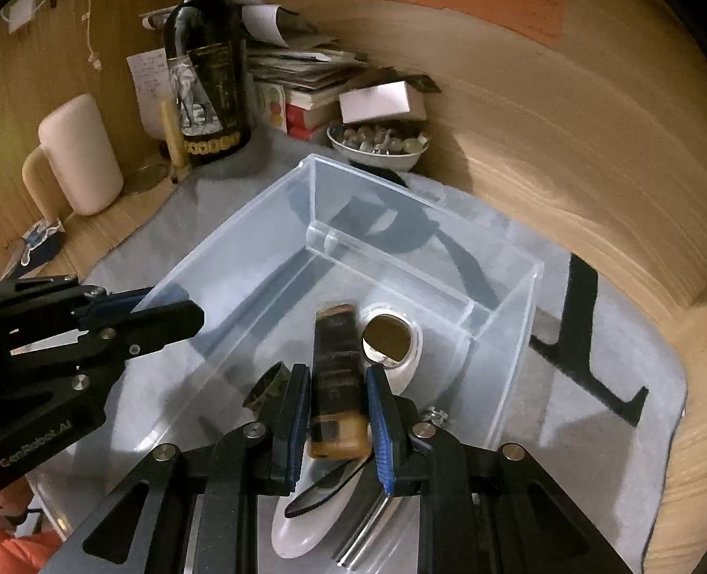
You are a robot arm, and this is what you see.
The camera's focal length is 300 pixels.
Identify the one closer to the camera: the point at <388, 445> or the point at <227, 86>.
the point at <388, 445>
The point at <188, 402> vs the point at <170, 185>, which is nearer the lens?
the point at <188, 402>
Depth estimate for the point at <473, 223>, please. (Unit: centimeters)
15.8 cm
